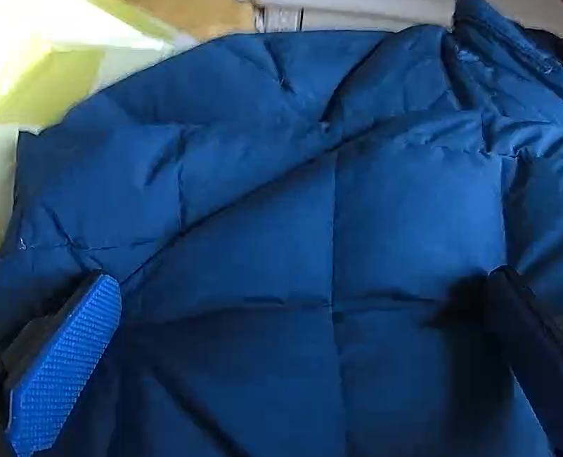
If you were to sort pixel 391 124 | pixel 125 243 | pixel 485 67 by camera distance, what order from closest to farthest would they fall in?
pixel 125 243, pixel 391 124, pixel 485 67

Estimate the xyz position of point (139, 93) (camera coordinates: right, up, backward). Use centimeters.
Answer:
(-5.8, 5.3, -16.5)

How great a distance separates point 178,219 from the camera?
0.13 m

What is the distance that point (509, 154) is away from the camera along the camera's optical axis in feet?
0.47

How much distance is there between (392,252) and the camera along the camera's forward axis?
12.0 cm

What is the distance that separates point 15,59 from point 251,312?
180 millimetres

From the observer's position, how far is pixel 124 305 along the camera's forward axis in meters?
0.12

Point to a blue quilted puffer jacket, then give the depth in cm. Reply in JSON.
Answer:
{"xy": [336, 196], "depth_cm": 12.9}

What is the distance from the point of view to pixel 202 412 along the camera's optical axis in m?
0.10

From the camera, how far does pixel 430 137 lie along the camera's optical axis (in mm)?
142

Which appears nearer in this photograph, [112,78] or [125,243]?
[125,243]

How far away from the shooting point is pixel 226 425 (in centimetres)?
9.6

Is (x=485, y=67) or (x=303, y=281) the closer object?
(x=303, y=281)

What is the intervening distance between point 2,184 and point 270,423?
148 mm

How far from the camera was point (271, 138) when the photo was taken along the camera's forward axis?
0.14 meters

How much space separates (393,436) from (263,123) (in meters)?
0.11

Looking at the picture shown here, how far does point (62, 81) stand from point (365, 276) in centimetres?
17.1

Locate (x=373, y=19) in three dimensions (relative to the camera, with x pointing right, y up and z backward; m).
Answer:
(0.124, 0.279, -0.530)
